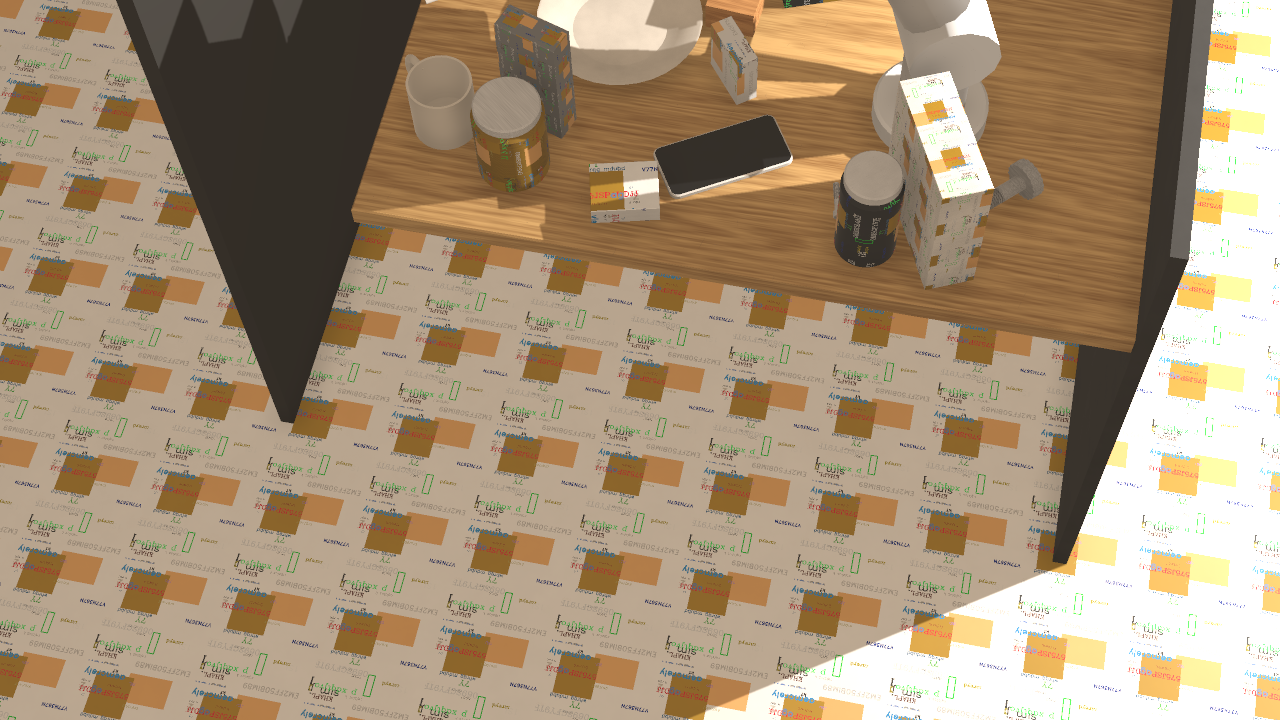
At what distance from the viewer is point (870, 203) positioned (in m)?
2.279

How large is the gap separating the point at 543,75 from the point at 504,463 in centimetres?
75.9

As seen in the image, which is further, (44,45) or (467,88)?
(44,45)

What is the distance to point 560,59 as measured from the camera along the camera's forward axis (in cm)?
237.8

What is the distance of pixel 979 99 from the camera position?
8.105 feet

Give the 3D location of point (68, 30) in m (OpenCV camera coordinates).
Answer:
(-0.954, -0.550, 3.385)

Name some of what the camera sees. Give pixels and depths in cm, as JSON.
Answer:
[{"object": "mug", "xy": [440, 100], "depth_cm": 252.8}, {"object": "box", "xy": [539, 63], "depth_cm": 238.3}]

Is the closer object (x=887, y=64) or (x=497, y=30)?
(x=497, y=30)

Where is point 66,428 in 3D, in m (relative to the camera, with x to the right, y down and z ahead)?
(-0.854, 0.102, 3.021)

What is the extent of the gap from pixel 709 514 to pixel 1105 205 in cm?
78.8

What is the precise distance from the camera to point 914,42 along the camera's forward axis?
229.9 centimetres

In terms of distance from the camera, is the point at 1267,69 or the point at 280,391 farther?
the point at 1267,69

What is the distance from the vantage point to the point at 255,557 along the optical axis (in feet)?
9.555

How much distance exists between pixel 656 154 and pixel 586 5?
9.90 inches

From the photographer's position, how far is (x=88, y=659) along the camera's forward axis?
284.3cm

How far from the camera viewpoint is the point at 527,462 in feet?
9.761

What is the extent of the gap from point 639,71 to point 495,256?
0.687m

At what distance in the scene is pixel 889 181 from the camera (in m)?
2.282
